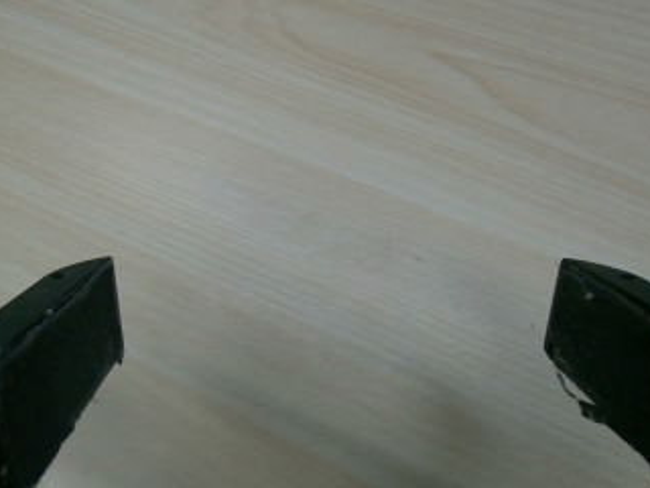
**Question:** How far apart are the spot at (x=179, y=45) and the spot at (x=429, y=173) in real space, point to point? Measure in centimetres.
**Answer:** 12 cm

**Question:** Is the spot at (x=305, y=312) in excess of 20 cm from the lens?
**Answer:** No

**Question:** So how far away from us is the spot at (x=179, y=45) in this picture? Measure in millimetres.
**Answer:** 180 mm

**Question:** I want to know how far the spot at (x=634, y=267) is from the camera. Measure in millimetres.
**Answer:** 147 mm

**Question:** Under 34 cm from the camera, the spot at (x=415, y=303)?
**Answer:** Yes

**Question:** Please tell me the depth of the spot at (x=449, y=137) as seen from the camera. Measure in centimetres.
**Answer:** 17 cm

